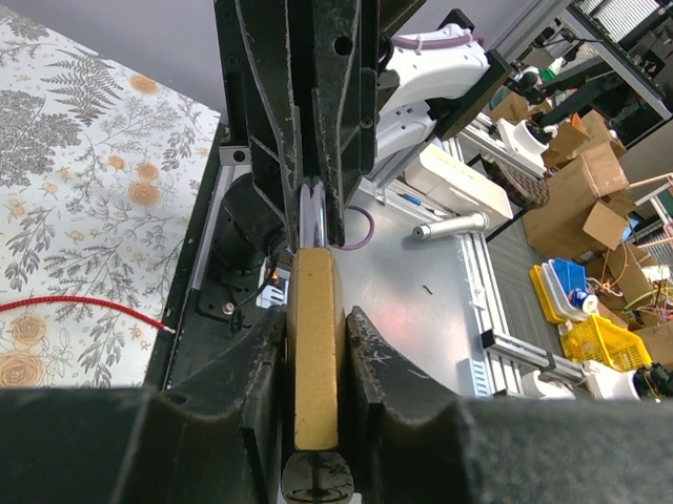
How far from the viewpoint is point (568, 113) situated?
4.227ft

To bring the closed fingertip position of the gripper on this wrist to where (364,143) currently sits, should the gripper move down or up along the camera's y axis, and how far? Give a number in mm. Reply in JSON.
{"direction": "up", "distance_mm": 72}

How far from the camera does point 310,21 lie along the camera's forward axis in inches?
7.00

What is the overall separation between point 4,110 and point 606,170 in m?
3.212

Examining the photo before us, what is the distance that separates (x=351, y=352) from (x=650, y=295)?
3530mm

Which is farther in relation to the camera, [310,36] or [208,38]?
[208,38]

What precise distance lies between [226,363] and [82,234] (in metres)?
0.482

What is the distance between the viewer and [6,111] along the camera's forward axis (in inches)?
20.60

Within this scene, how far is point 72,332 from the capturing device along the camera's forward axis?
43.2 centimetres

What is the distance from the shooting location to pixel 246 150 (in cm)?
22.0

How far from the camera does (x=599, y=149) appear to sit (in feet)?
10.050

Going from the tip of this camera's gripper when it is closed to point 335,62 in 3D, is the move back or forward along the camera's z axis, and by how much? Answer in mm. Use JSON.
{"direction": "forward", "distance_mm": 25}

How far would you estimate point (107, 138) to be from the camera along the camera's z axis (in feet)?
1.926

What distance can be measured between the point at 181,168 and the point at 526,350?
659 mm

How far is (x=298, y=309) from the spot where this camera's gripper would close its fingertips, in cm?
4.4

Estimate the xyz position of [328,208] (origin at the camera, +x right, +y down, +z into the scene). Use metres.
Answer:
(-0.003, -0.015, 0.157)

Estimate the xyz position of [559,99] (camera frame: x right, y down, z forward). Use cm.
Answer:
(64.5, -44.2, 132.5)

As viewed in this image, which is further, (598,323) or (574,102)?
(598,323)

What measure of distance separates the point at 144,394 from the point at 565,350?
9.655ft

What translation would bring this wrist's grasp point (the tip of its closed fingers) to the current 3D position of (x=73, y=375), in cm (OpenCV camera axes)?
(-24.0, 9.6, 26.3)

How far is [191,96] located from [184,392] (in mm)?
763

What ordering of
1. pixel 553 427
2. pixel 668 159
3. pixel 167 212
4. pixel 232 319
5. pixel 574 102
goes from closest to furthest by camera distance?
pixel 553 427
pixel 232 319
pixel 167 212
pixel 574 102
pixel 668 159

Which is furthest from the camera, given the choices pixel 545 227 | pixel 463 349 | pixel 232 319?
pixel 545 227

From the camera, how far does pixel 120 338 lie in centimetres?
45.6

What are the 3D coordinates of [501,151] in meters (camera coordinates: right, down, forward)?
(0.474, -0.290, 1.323)

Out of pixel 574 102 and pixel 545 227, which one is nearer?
pixel 574 102

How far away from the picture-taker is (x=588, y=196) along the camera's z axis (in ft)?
9.358
